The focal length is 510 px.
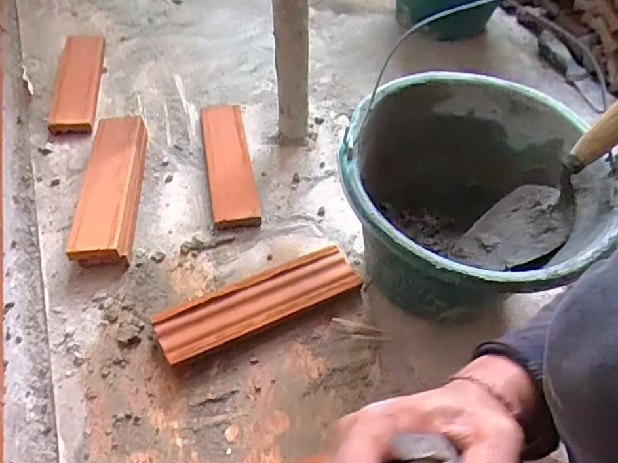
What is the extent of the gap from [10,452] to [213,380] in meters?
0.201

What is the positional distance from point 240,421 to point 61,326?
22.6 centimetres

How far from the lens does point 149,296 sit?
22.41 inches

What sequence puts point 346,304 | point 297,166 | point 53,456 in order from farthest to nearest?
point 297,166, point 346,304, point 53,456

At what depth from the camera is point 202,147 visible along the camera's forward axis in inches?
27.56

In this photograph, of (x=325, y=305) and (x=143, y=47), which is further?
(x=143, y=47)

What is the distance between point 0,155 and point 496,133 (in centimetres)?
63.6

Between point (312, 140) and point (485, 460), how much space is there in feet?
1.791

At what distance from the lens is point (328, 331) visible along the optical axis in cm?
55.4

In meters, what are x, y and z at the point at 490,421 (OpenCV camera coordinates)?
(0.090, 0.094, 0.251)

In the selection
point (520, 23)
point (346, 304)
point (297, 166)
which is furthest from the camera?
point (520, 23)

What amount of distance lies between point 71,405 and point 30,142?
0.397 meters

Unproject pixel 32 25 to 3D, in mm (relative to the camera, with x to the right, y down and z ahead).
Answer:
(-467, -347, 864)

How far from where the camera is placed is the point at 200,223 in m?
0.630

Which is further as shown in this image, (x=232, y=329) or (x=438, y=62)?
(x=438, y=62)

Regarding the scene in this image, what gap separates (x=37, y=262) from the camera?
59.6cm

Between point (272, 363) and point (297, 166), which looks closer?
point (272, 363)

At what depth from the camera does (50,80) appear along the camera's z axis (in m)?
0.771

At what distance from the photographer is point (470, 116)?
555 mm

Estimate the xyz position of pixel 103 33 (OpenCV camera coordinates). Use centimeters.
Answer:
(-34.7, -33.3, 86.7)

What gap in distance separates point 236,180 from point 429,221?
0.793 feet

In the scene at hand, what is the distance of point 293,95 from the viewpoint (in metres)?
0.654

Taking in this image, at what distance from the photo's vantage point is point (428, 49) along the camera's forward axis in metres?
0.734
